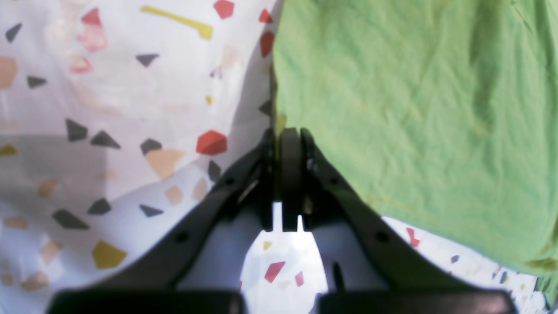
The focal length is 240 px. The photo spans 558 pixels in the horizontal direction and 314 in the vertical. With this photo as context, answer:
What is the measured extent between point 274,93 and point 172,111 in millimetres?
49

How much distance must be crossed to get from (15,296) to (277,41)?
0.159 metres

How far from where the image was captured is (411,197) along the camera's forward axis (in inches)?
6.53

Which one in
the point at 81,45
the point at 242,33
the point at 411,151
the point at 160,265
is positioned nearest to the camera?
the point at 160,265

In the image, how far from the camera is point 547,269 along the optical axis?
0.819 feet

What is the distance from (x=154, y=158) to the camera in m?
0.109

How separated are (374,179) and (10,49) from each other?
0.178m

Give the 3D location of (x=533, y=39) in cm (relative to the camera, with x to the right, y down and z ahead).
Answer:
(21.6, -9.9, 19.4)

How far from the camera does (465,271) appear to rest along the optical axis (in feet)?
0.684

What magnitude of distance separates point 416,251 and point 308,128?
8.8 centimetres

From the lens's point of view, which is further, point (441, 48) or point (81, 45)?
point (441, 48)

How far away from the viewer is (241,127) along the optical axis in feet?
0.396

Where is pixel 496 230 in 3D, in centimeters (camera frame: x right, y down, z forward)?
(19.7, 6.6, 20.9)

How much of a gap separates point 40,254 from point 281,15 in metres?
0.150

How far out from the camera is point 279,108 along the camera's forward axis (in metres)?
0.126

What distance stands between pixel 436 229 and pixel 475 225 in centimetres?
4.7

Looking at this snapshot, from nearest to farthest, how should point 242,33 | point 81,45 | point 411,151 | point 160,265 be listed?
1. point 160,265
2. point 81,45
3. point 242,33
4. point 411,151

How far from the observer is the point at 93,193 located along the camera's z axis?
102mm

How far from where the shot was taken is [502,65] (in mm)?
179

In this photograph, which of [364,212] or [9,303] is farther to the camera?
[9,303]

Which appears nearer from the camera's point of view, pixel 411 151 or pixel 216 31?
pixel 216 31

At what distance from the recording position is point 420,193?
0.168m

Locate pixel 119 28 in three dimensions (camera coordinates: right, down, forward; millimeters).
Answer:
(-65, -52, 99)
